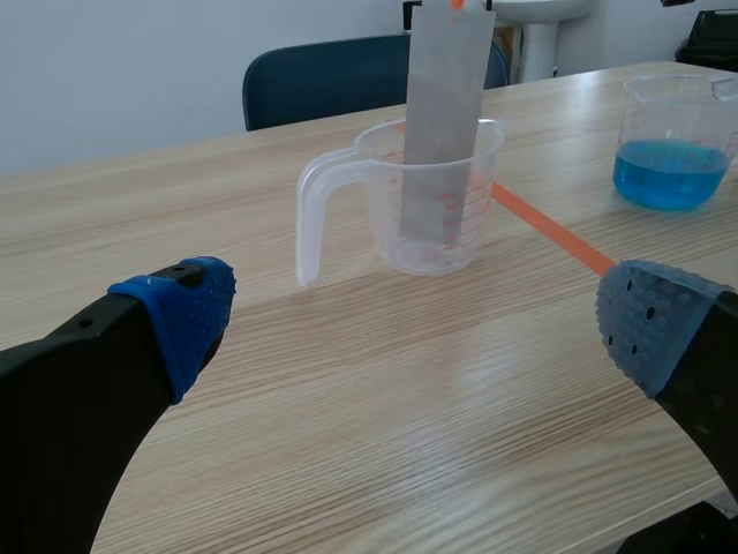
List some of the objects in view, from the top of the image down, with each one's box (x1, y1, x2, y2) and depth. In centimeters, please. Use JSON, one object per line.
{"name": "gray rectangular strip", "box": [400, 6, 495, 245], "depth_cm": 24.8}
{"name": "dark blue chair", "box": [242, 35, 509, 130], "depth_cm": 71.1}
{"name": "clear plastic measuring cup", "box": [613, 75, 738, 209], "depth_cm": 32.8}
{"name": "clear plastic measuring cup", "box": [296, 120, 504, 284], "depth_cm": 27.6}
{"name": "blue liquid", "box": [613, 140, 730, 210], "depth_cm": 34.9}
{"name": "orange strip", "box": [491, 182, 613, 277], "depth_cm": 33.5}

